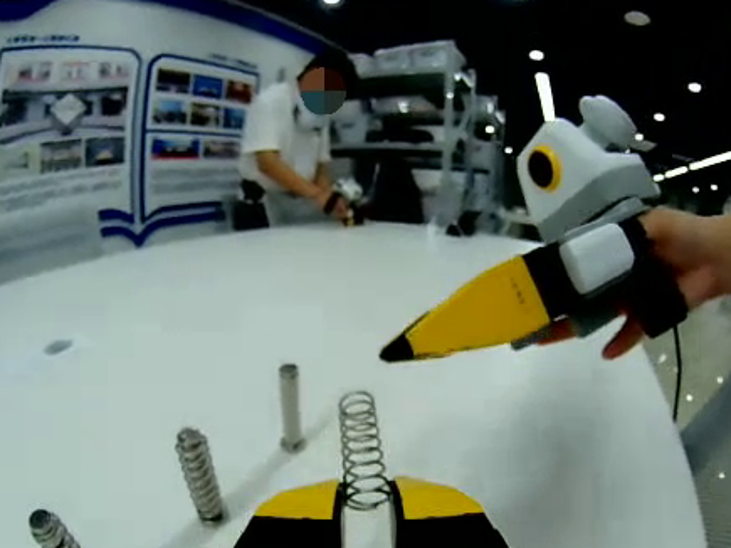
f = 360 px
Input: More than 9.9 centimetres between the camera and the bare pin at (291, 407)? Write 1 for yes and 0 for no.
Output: 1
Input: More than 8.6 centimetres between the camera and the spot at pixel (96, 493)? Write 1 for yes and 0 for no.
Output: 1
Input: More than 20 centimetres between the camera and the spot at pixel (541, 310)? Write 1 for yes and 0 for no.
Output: 0
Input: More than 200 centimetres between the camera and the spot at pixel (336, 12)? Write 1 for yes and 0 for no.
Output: 1
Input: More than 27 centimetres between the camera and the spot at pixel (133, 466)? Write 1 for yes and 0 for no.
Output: 0
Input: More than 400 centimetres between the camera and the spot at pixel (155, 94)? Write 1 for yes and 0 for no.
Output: 0
